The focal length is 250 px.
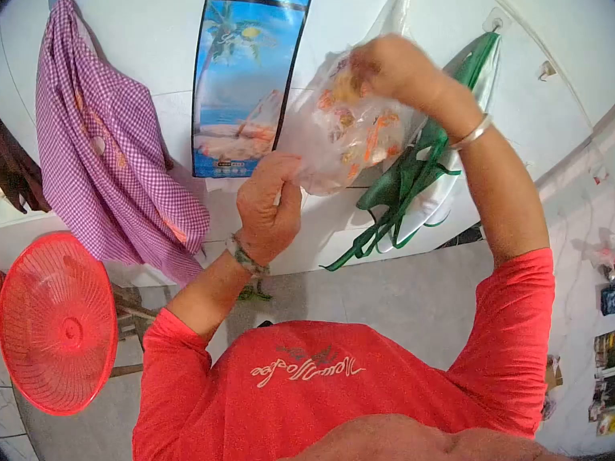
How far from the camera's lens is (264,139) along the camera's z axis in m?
0.336

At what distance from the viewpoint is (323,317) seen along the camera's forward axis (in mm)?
1350

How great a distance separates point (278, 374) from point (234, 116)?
0.329 meters

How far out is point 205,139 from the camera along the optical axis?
0.310m

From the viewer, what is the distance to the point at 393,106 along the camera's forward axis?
319 mm

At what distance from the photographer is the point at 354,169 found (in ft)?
1.149

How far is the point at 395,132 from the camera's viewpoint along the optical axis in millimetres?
366

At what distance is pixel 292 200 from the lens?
0.255 meters

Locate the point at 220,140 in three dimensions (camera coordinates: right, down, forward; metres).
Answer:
(-0.123, -0.127, 0.320)

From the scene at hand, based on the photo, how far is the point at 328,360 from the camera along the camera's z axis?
0.288 m

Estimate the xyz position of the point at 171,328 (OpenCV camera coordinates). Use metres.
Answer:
(-0.174, 0.125, 0.264)

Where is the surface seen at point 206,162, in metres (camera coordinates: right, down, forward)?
(-0.154, -0.103, 0.346)

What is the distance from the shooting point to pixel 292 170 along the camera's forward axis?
9.38 inches
